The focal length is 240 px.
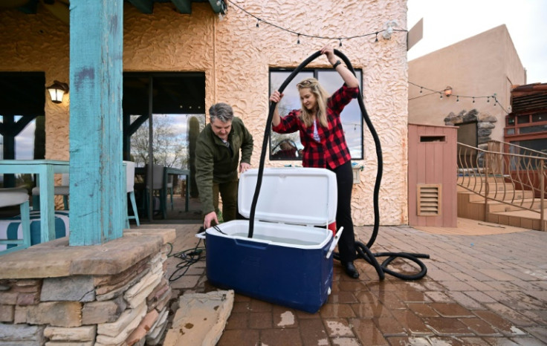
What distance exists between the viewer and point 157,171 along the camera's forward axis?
4.12m

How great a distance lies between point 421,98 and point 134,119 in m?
9.11

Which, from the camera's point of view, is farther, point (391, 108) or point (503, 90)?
point (503, 90)

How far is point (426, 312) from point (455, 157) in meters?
3.27

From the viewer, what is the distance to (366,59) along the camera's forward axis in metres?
3.73

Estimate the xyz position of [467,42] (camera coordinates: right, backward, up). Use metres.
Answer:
(6.13, -7.66, 4.13)

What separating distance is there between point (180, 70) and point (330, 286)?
11.8ft

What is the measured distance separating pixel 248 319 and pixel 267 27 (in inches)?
151

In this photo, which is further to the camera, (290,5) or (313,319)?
(290,5)

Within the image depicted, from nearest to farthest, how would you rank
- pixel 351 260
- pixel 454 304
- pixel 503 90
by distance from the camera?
pixel 454 304
pixel 351 260
pixel 503 90

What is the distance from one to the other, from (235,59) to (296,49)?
0.93 meters

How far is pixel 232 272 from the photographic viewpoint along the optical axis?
5.21 ft

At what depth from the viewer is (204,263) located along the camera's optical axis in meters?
2.22

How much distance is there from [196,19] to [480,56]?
334 inches

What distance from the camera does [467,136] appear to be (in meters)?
7.55

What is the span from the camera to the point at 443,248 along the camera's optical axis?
107 inches

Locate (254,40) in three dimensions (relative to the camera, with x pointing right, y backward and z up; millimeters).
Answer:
(-289, -3693, 2023)

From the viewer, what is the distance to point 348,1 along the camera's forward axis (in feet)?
12.1

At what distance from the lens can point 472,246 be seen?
2832 millimetres

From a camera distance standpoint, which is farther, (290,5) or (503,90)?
(503,90)

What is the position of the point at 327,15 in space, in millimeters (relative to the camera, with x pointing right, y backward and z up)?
(828, -3723, 2416)

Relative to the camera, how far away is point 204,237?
172 cm

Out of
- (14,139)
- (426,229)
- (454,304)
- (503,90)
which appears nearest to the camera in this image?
(454,304)
